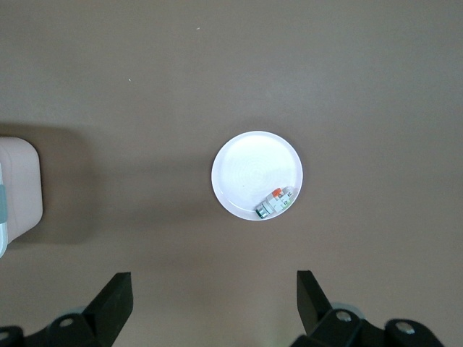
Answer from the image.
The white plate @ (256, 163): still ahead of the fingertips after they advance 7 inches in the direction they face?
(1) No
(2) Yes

2

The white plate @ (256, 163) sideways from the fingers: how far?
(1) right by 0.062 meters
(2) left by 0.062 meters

1

